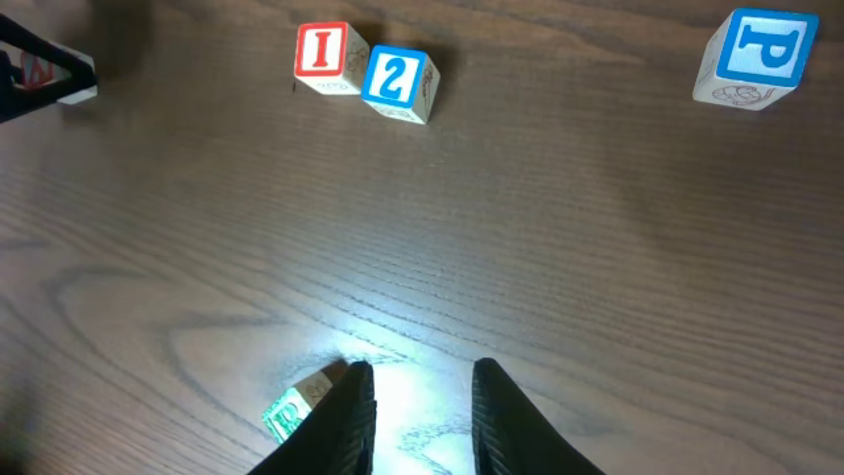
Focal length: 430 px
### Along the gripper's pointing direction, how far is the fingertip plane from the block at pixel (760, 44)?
11.6 centimetres forward.

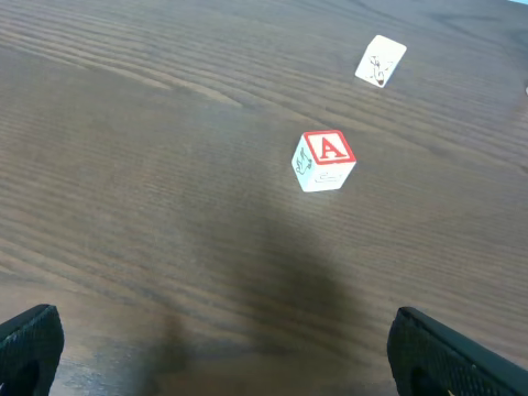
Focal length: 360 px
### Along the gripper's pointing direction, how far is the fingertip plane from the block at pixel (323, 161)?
14.8 centimetres forward.

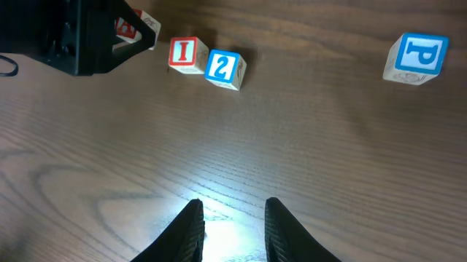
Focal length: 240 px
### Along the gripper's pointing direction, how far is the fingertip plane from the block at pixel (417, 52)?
11.5 centimetres forward.

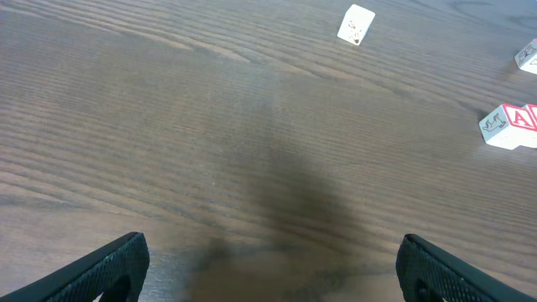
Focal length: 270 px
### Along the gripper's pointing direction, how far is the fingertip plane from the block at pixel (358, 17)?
28.1 centimetres forward.

